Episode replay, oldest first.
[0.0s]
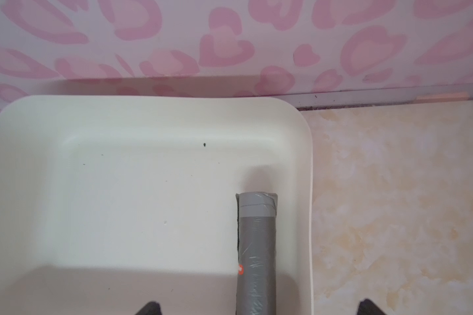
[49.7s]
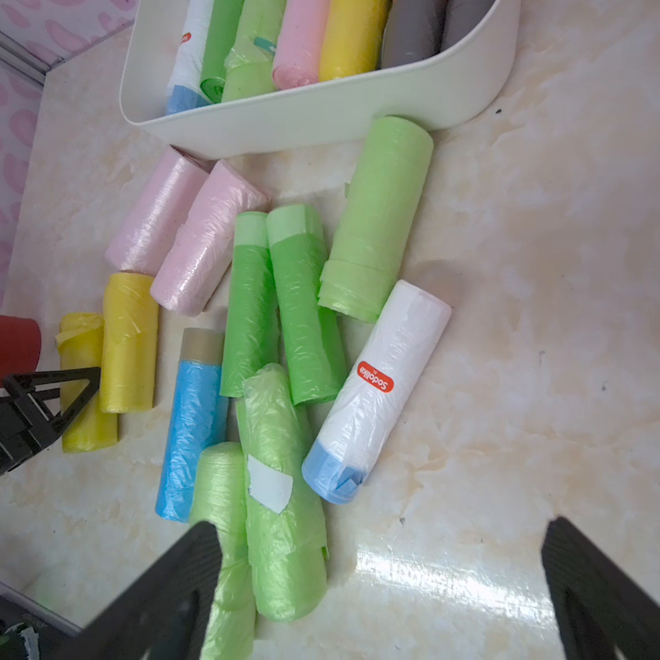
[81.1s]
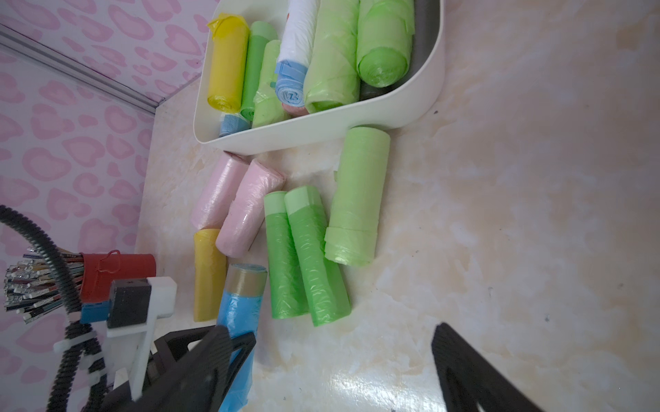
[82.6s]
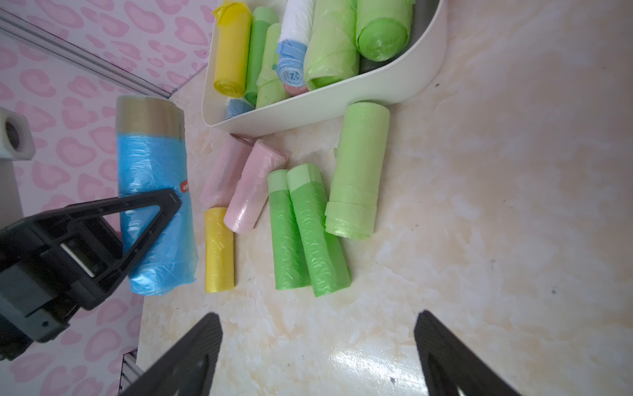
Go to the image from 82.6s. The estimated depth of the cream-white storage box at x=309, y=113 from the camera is 283 millimeters.
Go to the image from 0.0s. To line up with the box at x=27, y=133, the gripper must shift left.
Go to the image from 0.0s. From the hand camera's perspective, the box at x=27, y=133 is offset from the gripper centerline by 24 millimeters up.
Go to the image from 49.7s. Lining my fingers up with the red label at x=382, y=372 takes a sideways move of 4 millimeters to the right.
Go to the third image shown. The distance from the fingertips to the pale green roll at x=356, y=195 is 157 millimeters.
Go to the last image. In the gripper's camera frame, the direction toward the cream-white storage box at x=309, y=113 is up.
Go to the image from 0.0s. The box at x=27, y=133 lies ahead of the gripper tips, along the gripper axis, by 199 millimeters.
